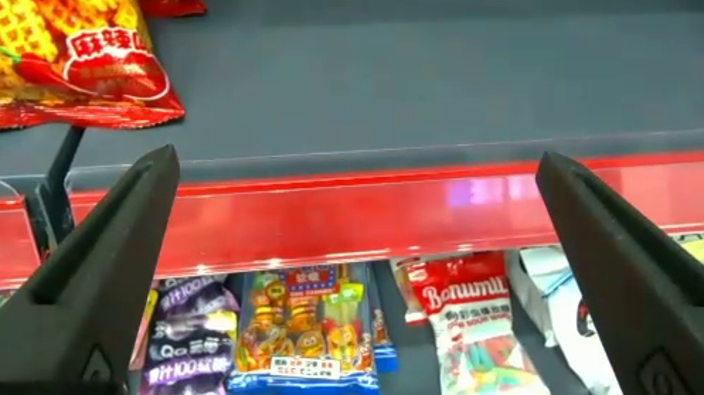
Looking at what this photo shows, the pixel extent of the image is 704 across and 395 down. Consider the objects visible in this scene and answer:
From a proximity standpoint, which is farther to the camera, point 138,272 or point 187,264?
point 187,264

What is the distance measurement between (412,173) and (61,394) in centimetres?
15.7

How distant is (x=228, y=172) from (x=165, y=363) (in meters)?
0.420

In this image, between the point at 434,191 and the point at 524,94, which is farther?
the point at 524,94

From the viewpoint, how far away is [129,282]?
9.0 cm

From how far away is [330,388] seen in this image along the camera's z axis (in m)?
0.503

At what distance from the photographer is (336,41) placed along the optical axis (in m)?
0.273

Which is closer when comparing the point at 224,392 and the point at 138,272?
the point at 138,272

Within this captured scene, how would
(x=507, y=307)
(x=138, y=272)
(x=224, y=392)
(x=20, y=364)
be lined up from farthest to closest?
(x=507, y=307) → (x=224, y=392) → (x=138, y=272) → (x=20, y=364)

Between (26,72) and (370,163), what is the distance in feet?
0.492

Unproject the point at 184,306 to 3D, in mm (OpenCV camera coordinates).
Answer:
(-207, 135, 570)

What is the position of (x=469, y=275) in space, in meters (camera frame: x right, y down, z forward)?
(0.146, 0.098, 0.595)

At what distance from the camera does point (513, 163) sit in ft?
0.680

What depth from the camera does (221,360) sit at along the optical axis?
1.709 feet

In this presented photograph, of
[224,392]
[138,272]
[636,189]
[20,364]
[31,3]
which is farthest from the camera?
[224,392]

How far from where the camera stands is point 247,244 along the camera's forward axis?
201 mm

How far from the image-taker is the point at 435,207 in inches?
8.13

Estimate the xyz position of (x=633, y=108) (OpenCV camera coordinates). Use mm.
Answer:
(137, -44, 233)

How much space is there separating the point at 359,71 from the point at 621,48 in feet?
0.515

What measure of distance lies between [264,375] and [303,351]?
4.9cm

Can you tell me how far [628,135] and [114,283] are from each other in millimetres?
218

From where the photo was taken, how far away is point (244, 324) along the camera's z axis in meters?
0.532

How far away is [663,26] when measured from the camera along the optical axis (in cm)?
30.1
